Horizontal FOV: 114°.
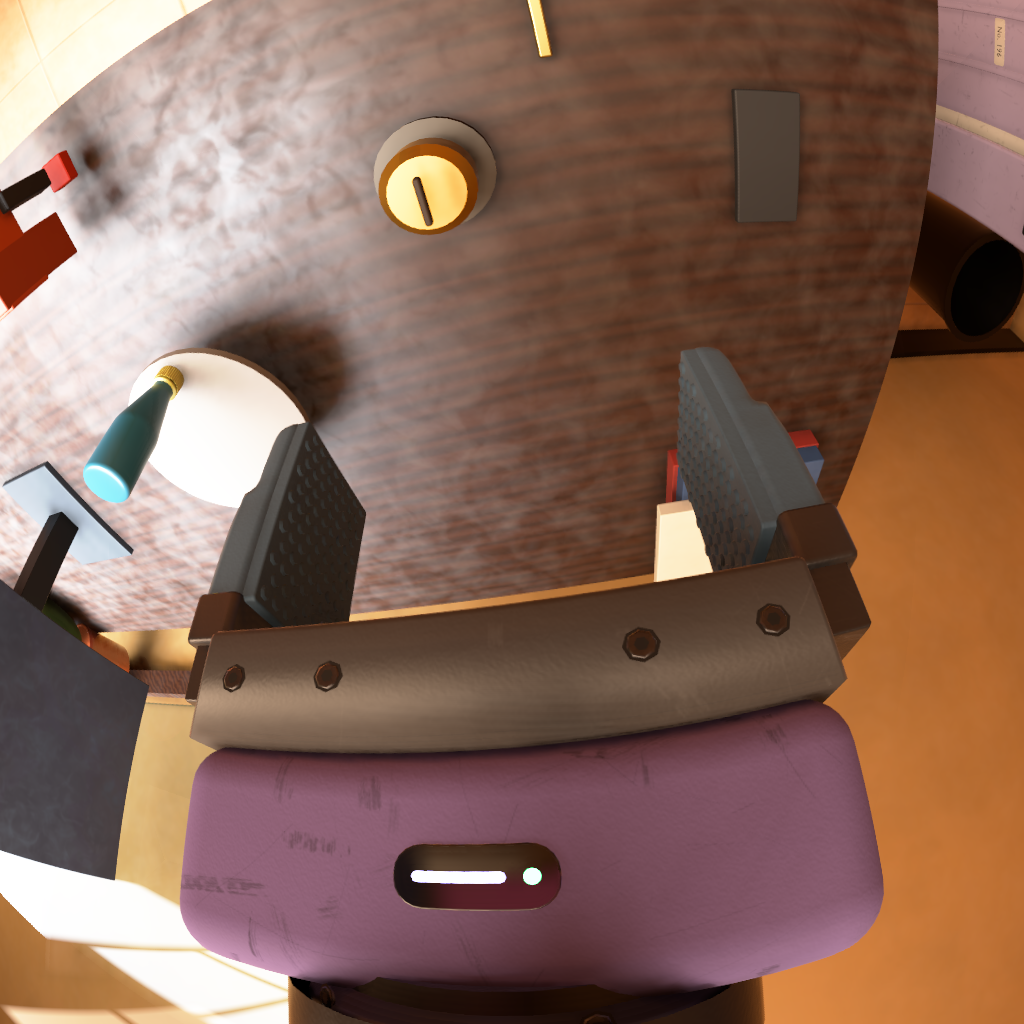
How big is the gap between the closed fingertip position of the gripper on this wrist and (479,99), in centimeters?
32.7

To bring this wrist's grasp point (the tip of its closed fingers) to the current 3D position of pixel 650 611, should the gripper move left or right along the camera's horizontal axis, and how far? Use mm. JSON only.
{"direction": "right", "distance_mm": 20}

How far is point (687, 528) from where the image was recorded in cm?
57.8

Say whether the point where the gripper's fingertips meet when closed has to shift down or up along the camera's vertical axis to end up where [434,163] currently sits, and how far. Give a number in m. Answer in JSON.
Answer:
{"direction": "up", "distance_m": 0.205}

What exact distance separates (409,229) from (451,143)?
6.9 centimetres

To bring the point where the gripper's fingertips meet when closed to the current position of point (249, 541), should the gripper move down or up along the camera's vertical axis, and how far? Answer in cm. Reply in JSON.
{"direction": "down", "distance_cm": 2.5}

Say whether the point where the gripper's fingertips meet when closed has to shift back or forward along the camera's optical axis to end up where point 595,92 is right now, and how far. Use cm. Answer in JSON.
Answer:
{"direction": "forward", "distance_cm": 15.8}

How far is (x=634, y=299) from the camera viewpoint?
43.1 centimetres

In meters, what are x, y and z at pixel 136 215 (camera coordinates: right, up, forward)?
(-0.335, 0.265, 0.318)

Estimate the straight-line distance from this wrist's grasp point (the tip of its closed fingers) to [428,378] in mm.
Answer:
388

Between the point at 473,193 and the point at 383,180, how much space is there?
0.201 feet

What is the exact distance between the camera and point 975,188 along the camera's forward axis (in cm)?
38.5

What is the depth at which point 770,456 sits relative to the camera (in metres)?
0.084

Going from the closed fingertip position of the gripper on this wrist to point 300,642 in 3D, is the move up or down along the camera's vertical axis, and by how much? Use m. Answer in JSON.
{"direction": "down", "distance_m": 0.038}

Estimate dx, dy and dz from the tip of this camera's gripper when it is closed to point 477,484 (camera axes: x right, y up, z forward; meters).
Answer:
(-0.039, 0.014, 0.483)

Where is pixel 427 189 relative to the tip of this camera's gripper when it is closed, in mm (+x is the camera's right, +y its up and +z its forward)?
(-53, 193, 159)

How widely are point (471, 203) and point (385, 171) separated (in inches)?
2.47

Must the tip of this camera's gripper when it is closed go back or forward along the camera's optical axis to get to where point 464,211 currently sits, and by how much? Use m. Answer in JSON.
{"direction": "forward", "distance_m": 0.175}

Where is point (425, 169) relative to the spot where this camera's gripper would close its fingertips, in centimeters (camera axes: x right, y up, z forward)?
(-5.3, 20.2, 14.8)

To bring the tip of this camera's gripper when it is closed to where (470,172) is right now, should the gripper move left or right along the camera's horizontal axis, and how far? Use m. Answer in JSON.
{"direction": "left", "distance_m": 0.025}
